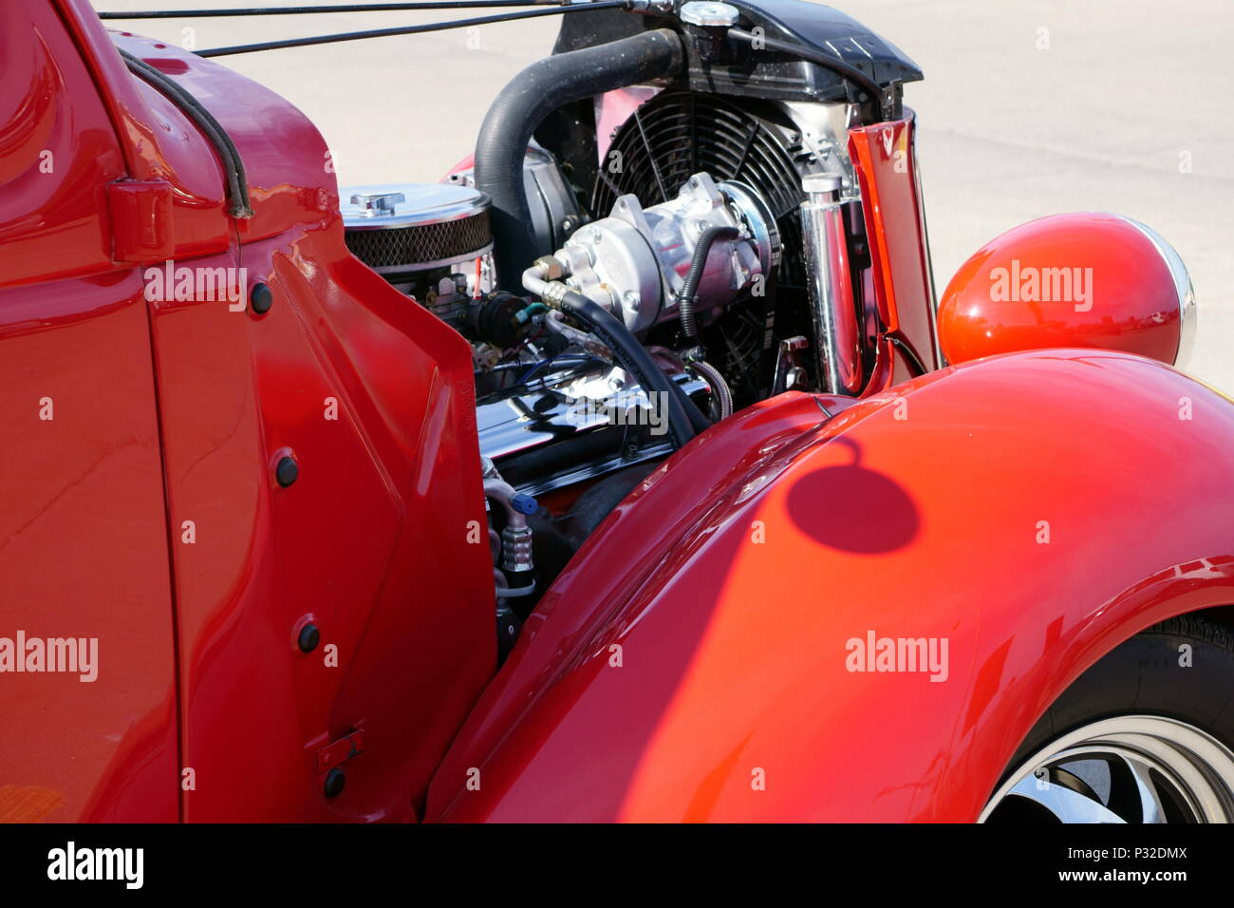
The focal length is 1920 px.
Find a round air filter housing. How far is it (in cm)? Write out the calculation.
Pixel: (415, 225)
Edges: (344, 225), (488, 226)
Size in the image = sqrt((488 - 344)^2 + (226 - 225)^2) = 144 px
Real size: about 15.4 cm
Distance = focal length * real size / size in the image = 1920 * 15.4 / 144 = 205.3 cm
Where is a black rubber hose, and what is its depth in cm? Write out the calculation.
Pixel: (530, 115)
Edges: (497, 283), (661, 28)
Size in the image = sqrt((661 - 497)^2 + (283 - 28)^2) = 303 px
Real size: about 35.6 cm
Distance = focal length * real size / size in the image = 1920 * 35.6 / 303 = 225.6 cm
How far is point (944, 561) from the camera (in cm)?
159.3
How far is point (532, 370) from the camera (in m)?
2.187
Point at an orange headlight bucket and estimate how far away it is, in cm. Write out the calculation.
Pixel: (1072, 291)
Edges: (943, 298), (1189, 286)
Size in the image = sqrt((1189 - 943)^2 + (298 - 286)^2) = 246 px
Real size: about 26.4 cm
Distance = focal length * real size / size in the image = 1920 * 26.4 / 246 = 206.0 cm
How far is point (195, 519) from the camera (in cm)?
148.0
